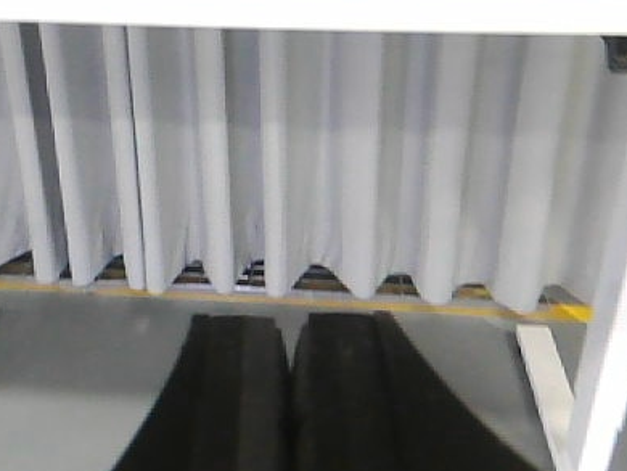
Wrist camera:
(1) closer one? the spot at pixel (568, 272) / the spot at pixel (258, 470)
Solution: The spot at pixel (258, 470)
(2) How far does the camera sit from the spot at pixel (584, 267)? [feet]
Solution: 5.2 feet
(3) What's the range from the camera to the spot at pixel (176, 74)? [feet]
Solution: 4.5 feet
